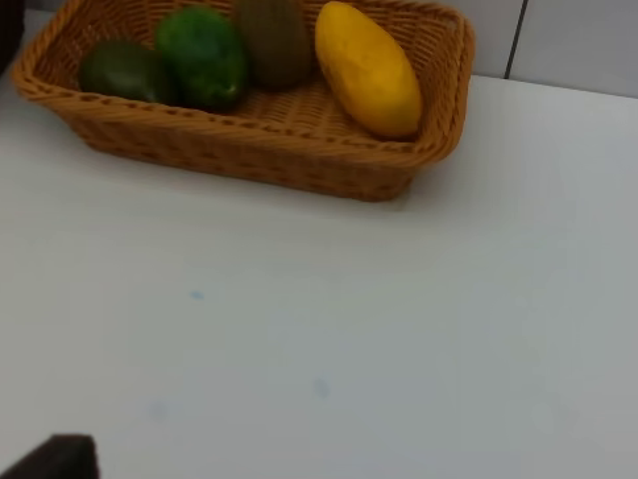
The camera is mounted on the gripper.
Depth reading at the tan basket at 248,157?
A. 4865 mm
B. 1130 mm
C. 2345 mm
D. 545 mm
-> D
Find the real distance, not the image one, between the spot at pixel 299,79 and the tan basket at 248,157.
A. 77 mm
B. 124 mm
C. 48 mm
-> B
Measure the straight-line distance from the spot at pixel 248,28 to the spot at pixel 223,144.
A. 201 mm
B. 76 mm
C. 47 mm
D. 123 mm
-> D
Is it the spot at pixel 299,79 or the spot at pixel 223,144 that's closer to the camera?
A. the spot at pixel 223,144
B. the spot at pixel 299,79
-> A
Determine the distance from the spot at pixel 471,339 to the spot at pixel 277,289.
A. 220 mm
B. 70 mm
C. 124 mm
-> C
Camera distance of the spot at pixel 471,339?
A. 484 mm
B. 695 mm
-> A
In the actual world, the spot at pixel 52,181 is how far from the spot at pixel 193,421?
A. 220 mm
B. 58 mm
C. 113 mm
-> A
what is distance of the spot at pixel 193,421 to the camera
A. 436 mm
B. 254 mm
C. 148 mm
D. 748 mm
-> A
